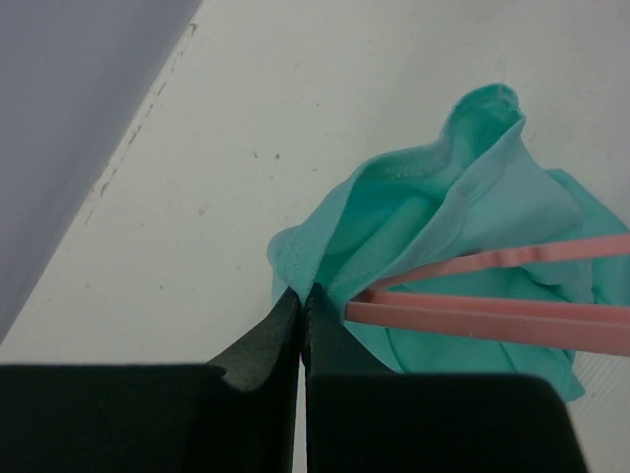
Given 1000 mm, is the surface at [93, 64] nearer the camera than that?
yes
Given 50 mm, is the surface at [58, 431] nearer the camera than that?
yes
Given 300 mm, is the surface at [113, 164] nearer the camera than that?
no
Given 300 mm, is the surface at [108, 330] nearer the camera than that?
no
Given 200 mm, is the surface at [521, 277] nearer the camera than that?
no
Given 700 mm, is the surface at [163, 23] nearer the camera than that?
yes
